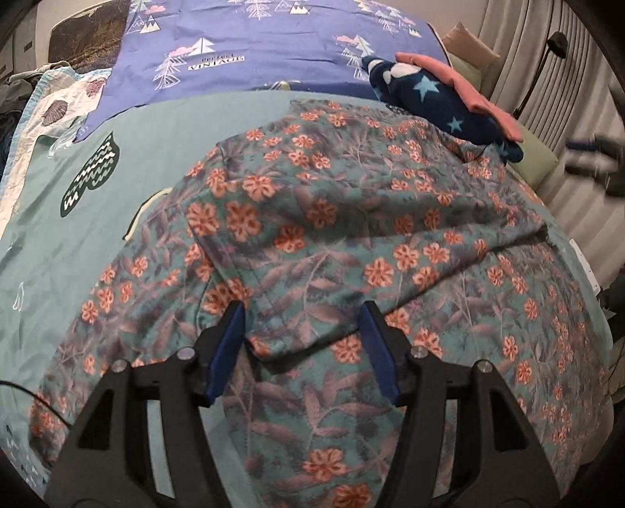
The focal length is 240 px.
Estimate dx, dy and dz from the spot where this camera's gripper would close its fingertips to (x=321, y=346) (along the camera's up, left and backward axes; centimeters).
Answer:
(-1.1, -0.9, 2.7)

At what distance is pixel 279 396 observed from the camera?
0.089 m

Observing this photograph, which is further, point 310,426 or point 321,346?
point 321,346

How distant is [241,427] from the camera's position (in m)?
0.079

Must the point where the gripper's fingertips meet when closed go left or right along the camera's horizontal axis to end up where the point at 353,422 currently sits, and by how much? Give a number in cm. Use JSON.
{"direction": "right", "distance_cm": 2.2}

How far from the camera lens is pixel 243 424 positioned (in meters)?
0.080

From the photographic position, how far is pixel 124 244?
0.548ft

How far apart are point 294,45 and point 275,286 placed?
79.0 centimetres

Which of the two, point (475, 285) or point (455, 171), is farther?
point (455, 171)

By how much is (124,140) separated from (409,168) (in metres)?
0.395

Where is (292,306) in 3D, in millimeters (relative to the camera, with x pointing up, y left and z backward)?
(-29, 4, -114)

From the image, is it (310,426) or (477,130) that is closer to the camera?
(310,426)

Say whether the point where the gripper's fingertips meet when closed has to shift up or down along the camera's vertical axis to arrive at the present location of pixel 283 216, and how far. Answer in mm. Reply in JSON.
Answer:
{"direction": "up", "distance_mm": 52}

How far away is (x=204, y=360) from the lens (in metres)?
0.073

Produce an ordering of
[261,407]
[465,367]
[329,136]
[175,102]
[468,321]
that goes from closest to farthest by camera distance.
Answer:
[465,367] < [261,407] < [468,321] < [329,136] < [175,102]

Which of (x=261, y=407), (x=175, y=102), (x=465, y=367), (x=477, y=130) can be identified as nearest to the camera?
(x=465, y=367)

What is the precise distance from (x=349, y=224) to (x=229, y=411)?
11.8 cm

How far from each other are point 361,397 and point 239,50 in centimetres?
81.5

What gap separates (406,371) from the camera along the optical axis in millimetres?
69

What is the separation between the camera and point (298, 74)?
1.674 ft

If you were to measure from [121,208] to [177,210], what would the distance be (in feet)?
0.345

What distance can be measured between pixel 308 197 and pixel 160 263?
0.371 ft

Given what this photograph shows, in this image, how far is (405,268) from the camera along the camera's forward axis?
12.9 centimetres

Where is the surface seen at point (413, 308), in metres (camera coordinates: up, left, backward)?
(-0.033, -0.059, -0.116)

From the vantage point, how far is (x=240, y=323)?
103 millimetres

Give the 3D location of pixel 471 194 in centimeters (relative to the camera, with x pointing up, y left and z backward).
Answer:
(5.5, -17.7, -20.1)

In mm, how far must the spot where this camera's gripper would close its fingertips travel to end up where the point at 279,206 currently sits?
59
